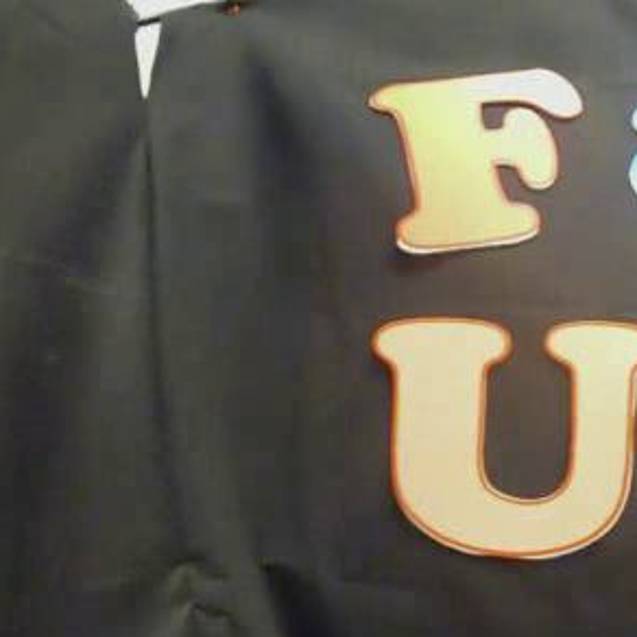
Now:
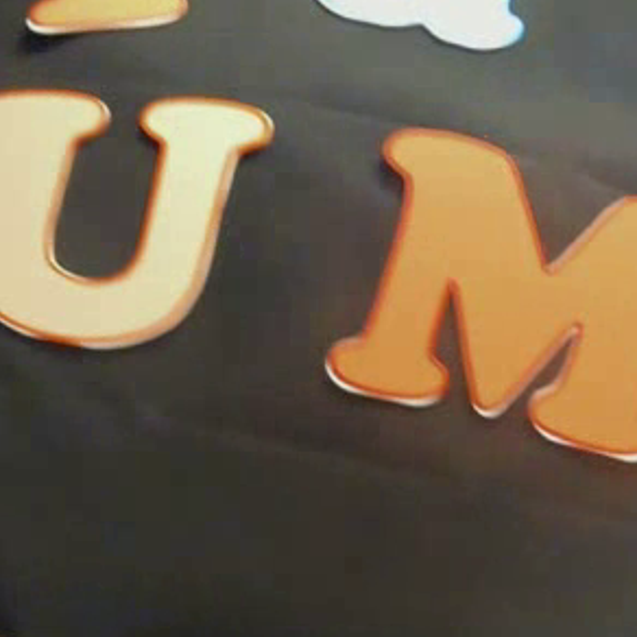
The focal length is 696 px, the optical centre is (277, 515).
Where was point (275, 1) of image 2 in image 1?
[609, 205]
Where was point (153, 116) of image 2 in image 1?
[555, 340]
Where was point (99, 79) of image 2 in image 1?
[487, 302]
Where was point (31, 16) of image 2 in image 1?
[399, 235]
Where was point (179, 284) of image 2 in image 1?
[610, 497]
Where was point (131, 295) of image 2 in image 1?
[567, 510]
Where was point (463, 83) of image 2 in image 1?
out of view
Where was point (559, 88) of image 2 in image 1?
out of view
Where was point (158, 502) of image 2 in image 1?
out of view
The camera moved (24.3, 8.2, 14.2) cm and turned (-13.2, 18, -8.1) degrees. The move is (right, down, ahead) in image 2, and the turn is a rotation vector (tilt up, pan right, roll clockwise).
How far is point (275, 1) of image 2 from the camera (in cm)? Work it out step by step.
Match in image 1: (609, 205)
Lens distortion: too large to triangulate
Depth by eye ≈ 52.5 cm
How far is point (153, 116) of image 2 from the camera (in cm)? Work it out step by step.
Match in image 1: (555, 340)
Lens distortion: too large to triangulate
Depth by eye ≈ 57.1 cm
